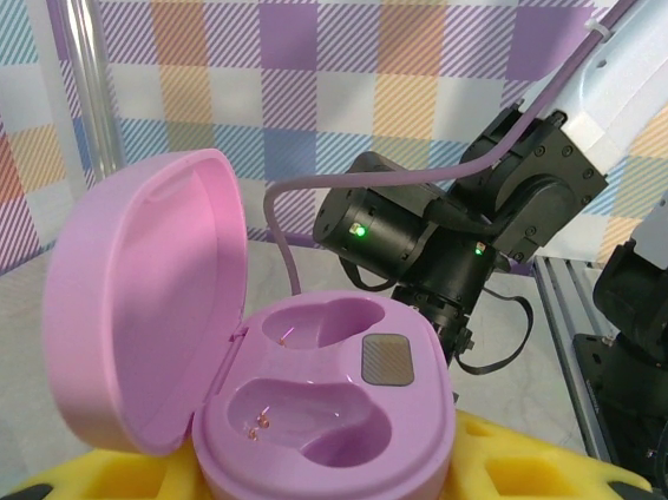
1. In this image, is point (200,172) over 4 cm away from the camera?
Yes
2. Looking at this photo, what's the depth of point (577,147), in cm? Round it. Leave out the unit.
27
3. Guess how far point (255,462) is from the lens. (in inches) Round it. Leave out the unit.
3
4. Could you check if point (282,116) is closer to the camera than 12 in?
No
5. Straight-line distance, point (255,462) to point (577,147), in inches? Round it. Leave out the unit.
11
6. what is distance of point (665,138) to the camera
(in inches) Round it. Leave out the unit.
24
